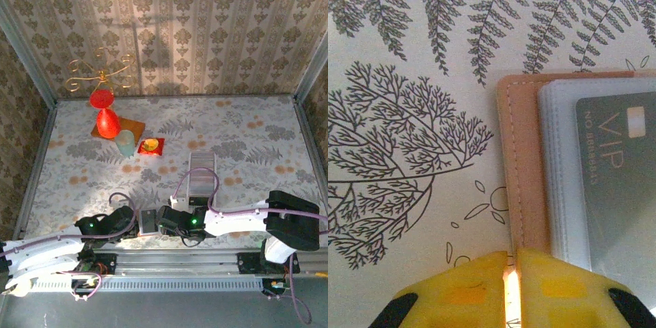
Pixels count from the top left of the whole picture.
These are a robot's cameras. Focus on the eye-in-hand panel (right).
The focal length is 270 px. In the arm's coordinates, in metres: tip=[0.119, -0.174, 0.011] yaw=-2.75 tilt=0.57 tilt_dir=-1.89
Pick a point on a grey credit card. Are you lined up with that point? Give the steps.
Grey credit card: at (630, 184)
Spot straight below the gripper: (510, 259)
Error right in the image ~ 0.042 m
Error up in the image ~ 0.026 m
Image right, in the arm's axes = (cos(yaw), sin(yaw)) = (cos(-2.75), sin(-2.75)) = (-0.924, -0.382)
Image up, in the arm's axes = (-sin(yaw), cos(yaw)) = (0.382, -0.924)
Move = error right * image right + error up * image up = 0.042 * (-0.924, -0.382) + 0.026 * (0.382, -0.924) = (-0.029, -0.040) m
Goal = tip + move = (0.119, -0.174) + (-0.029, -0.040) = (0.090, -0.214) m
Distance to move = sqrt((-0.029)**2 + (-0.040)**2) = 0.049 m
Lined up (within 0.02 m)? 0.049 >= 0.02, so no
